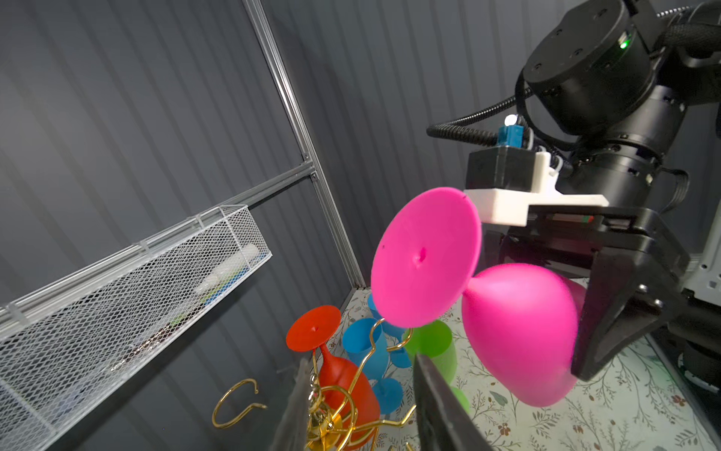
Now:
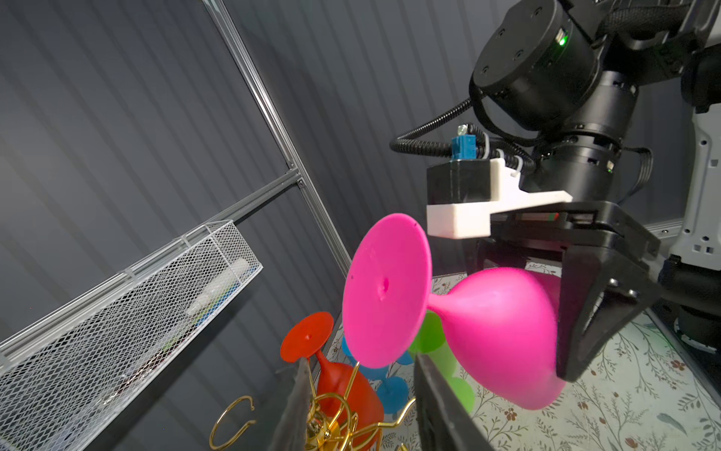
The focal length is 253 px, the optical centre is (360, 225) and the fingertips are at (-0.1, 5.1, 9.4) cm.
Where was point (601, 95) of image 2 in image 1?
[650, 108]
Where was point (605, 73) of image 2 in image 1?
[656, 87]
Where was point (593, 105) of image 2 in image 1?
[639, 117]
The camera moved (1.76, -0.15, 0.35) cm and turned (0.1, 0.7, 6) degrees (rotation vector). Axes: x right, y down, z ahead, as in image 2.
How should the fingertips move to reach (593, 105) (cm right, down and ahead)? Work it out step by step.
Same point in image 1: (639, 117)
Lens distortion: small, but non-square pixels can throw off triangulation
Depth: about 18.1 cm
Right of the camera: about 16.7 cm
Down from the camera: about -8.1 cm
Offset = (right, down, depth) - fingertips = (16.7, -8.1, 18.1) - (-0.1, 5.1, 9.4) = (16.8, -13.2, 8.7) cm
Between the fingers? no
